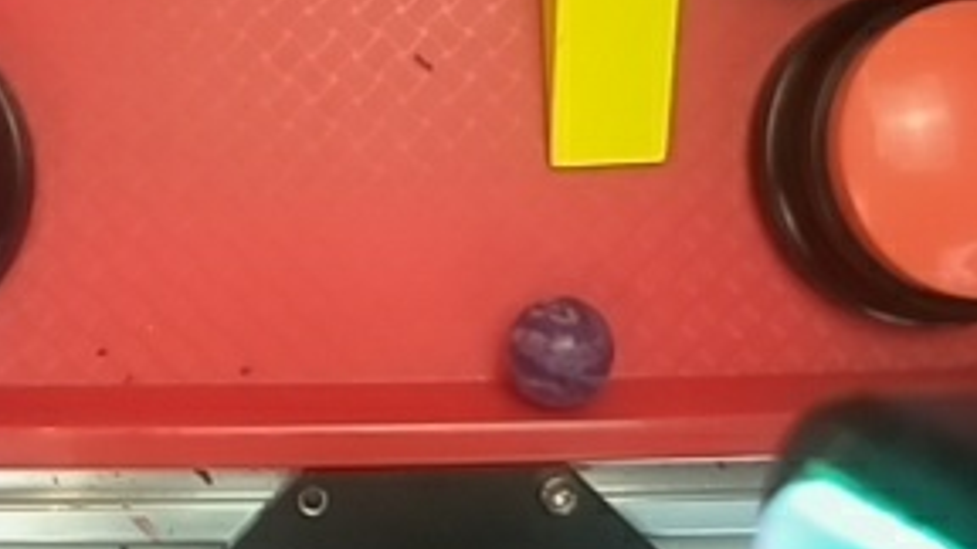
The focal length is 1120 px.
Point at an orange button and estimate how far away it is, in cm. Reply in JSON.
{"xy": [958, 147], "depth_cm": 25.4}
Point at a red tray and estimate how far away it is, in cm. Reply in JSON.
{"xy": [344, 76], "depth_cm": 28.9}
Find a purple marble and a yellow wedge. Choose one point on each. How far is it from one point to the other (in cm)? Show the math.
Purple marble: at (561, 347), depth ≈ 27.0 cm
Yellow wedge: at (612, 28), depth ≈ 27.6 cm
Offset in the image plane ≈ 7.9 cm
Depth offset = 27.6 − 27.0 = 0.6 cm
Total distance = √(offset in the image plane² + depth offset²) = √(7.9² + 0.6²) = 7.9 cm
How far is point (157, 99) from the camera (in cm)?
28.7
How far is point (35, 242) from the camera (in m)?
0.285
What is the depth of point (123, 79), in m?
0.287
